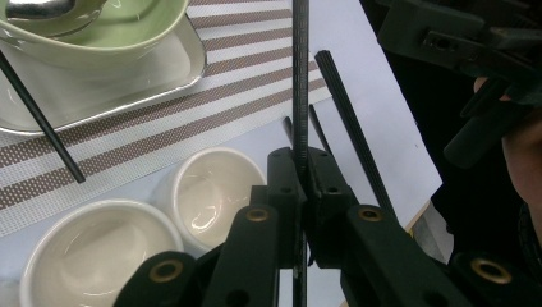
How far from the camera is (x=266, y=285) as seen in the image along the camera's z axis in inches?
1.98

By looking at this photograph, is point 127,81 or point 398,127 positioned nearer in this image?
point 127,81

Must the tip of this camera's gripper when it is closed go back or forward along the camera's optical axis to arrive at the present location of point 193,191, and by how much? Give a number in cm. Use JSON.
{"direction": "forward", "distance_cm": 10.1}

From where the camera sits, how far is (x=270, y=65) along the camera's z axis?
29.4 centimetres

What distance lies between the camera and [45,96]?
176 millimetres

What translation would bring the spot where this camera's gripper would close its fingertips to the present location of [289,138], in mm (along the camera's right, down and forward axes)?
(9, -23, 175)

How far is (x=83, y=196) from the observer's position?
17.9 centimetres

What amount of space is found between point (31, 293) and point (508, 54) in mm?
232

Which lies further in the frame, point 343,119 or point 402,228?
point 343,119

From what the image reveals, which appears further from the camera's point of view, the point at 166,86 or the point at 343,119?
the point at 343,119

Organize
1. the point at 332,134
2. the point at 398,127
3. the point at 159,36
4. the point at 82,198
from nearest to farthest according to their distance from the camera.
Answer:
1. the point at 159,36
2. the point at 82,198
3. the point at 332,134
4. the point at 398,127

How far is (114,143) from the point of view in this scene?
0.196m

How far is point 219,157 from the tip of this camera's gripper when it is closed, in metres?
0.071

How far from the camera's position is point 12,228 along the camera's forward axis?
157 millimetres

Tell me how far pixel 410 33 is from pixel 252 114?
16.2 cm

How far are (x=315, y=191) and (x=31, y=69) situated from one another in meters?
0.201

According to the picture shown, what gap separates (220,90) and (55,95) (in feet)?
0.399

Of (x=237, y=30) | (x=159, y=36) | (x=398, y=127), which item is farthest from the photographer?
(x=398, y=127)

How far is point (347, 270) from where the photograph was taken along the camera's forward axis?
77mm

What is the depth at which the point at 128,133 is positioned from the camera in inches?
7.96

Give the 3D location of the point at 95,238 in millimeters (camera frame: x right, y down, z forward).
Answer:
(-110, 53, 172)

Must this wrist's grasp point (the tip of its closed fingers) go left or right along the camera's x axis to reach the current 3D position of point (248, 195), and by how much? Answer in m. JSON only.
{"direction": "left", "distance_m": 0.025}

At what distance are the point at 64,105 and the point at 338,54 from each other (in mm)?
308

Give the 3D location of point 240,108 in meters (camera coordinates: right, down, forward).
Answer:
(-0.029, -0.043, 0.262)

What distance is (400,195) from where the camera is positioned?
14.88 inches

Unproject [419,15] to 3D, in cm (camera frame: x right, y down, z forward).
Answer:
(6.8, -6.3, 12.7)
